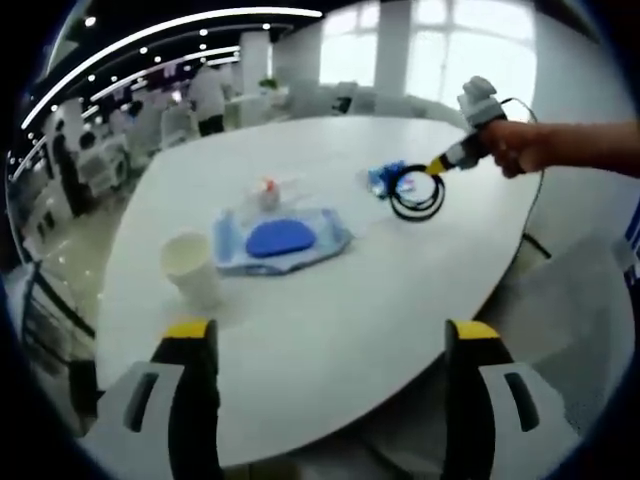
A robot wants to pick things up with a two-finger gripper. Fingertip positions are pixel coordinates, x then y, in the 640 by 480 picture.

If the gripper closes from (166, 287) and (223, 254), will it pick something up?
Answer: Yes

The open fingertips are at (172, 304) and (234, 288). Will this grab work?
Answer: No

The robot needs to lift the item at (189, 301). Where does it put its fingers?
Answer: [[166, 288], [221, 251]]

